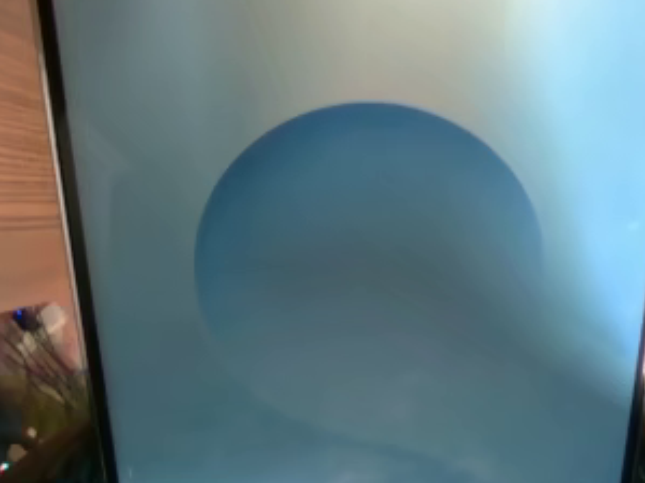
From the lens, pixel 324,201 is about 7.7cm away.
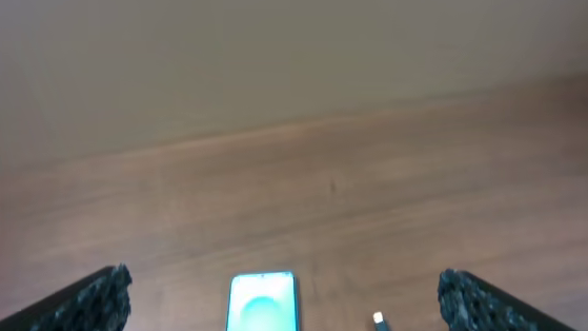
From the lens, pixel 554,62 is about 64.4cm away.
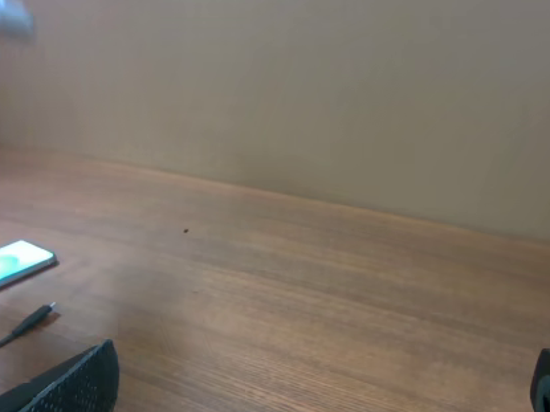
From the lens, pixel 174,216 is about 61.3cm away.
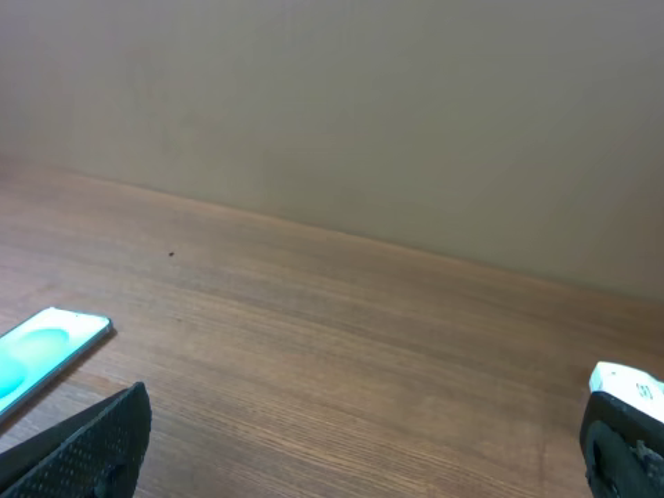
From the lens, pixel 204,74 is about 63.2cm away.
